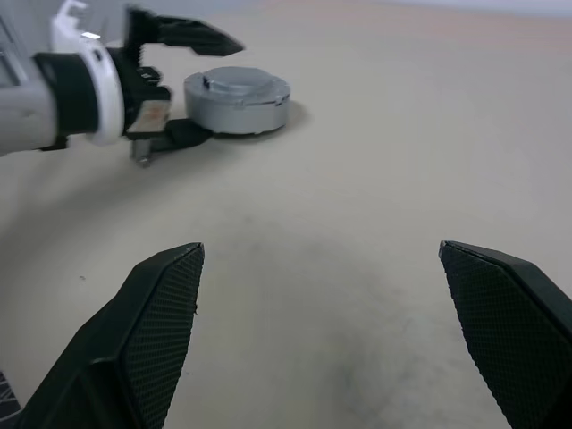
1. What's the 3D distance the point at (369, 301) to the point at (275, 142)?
165 millimeters.
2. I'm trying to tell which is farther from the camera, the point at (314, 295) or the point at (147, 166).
The point at (147, 166).
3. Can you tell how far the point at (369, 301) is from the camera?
172 millimeters.
